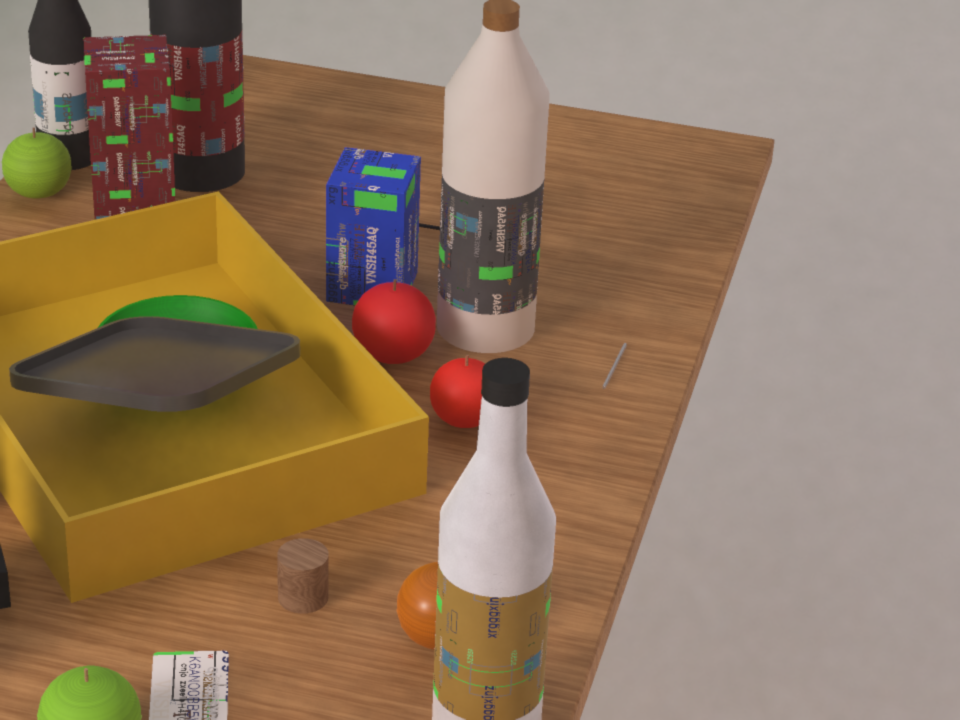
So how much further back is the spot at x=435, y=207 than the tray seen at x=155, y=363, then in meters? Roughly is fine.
Along the viewing axis, the spot at x=435, y=207 lies beyond the tray seen at x=155, y=363 by 0.4m.
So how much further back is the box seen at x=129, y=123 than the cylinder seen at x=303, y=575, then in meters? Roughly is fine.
Along the viewing axis, the box seen at x=129, y=123 lies beyond the cylinder seen at x=303, y=575 by 0.3m.
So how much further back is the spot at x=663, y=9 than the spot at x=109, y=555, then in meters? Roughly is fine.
Along the viewing axis, the spot at x=663, y=9 lies beyond the spot at x=109, y=555 by 2.8m.
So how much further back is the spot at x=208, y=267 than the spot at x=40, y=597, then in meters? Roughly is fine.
Along the viewing axis, the spot at x=208, y=267 lies beyond the spot at x=40, y=597 by 0.4m.
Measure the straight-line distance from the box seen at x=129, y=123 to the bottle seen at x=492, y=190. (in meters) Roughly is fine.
In the real scene, the box seen at x=129, y=123 and the bottle seen at x=492, y=190 are separated by 0.3m, point to point.
